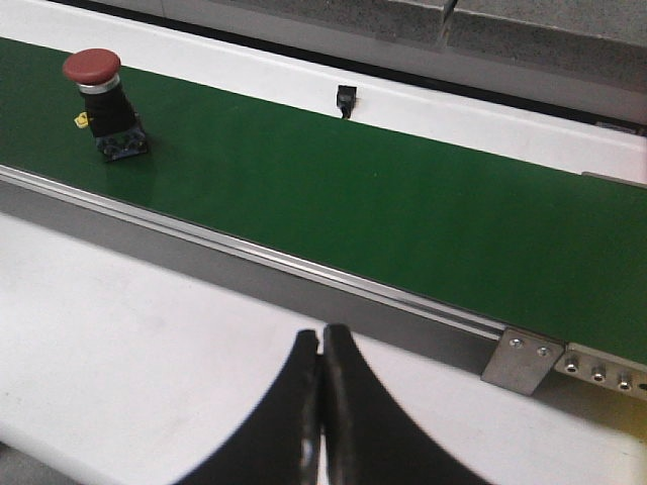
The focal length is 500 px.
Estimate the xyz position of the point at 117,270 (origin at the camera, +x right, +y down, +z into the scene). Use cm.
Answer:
(-16.3, 3.2, 40.4)

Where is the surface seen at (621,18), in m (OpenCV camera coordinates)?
(0.283, -0.200, 0.472)

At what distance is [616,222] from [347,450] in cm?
33.8

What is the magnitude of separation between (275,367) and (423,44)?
36.6 centimetres

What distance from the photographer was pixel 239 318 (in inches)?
14.71

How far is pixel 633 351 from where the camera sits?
10.99 inches

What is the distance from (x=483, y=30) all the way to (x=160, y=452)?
0.454 meters

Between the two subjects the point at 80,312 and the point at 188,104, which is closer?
the point at 80,312

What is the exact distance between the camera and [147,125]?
1.353 ft

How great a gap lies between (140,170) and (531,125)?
0.385 metres

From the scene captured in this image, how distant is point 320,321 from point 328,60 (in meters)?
0.352

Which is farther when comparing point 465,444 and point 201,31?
point 201,31

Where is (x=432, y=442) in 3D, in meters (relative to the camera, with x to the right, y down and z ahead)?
(0.016, 0.030, 0.071)

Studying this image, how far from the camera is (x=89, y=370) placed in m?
0.348

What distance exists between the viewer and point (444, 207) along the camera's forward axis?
35.1 centimetres

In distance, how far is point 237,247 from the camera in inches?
13.31

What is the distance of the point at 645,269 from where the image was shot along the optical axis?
0.316 meters

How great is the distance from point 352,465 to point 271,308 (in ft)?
1.046

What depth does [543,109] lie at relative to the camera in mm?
536

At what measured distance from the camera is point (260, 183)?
36.8 centimetres

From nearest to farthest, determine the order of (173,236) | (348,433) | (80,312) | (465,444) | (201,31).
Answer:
(348,433)
(465,444)
(173,236)
(80,312)
(201,31)

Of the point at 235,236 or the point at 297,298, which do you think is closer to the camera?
the point at 235,236

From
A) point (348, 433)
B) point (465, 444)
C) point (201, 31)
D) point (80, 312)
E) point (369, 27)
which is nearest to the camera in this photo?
point (348, 433)
